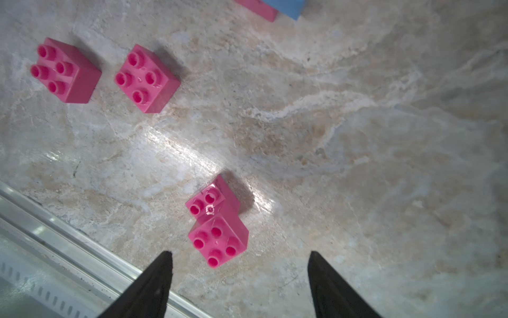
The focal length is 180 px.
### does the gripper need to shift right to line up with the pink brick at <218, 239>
No.

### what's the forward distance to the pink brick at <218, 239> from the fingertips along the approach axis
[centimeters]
2.5

